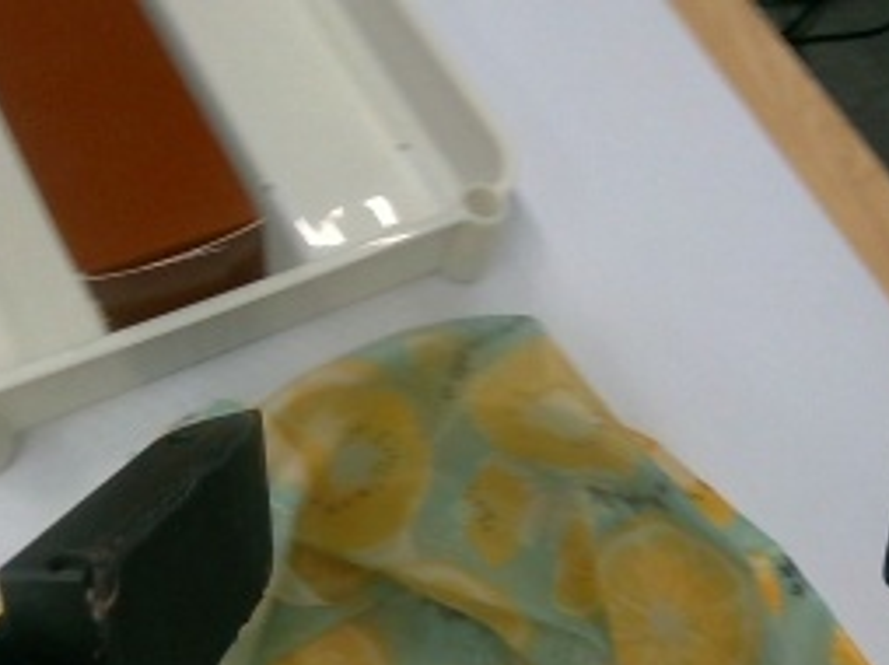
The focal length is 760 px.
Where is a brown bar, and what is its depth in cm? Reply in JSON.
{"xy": [152, 208], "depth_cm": 19.4}
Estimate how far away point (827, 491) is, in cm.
28.9
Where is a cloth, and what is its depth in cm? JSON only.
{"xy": [551, 659], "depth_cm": 21.0}
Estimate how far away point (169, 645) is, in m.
0.071
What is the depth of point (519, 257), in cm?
29.1
